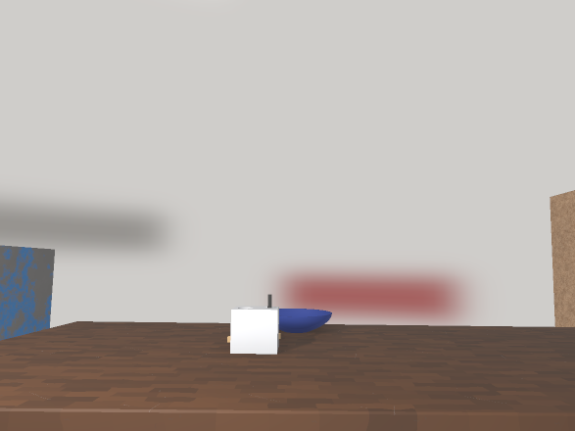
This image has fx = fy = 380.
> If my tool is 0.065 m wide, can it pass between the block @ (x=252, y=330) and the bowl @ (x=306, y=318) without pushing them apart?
yes
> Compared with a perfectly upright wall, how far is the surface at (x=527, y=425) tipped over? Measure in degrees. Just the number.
0
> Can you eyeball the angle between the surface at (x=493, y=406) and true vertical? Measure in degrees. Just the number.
90
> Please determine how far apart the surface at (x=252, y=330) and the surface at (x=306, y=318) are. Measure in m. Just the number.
0.168
